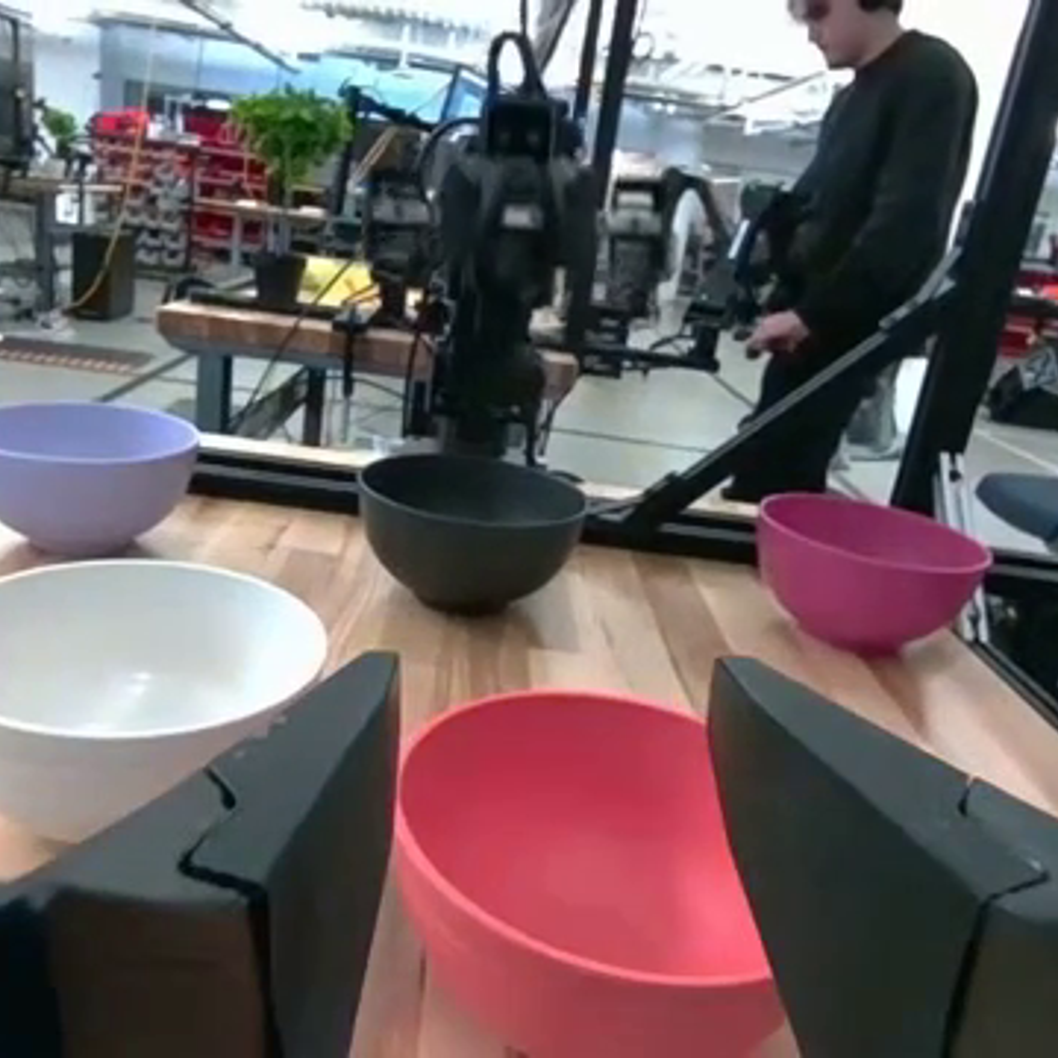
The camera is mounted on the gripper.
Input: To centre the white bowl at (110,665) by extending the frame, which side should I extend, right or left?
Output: Left.
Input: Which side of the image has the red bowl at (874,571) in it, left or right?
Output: Right.
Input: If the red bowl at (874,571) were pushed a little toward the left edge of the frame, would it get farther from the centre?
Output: No.
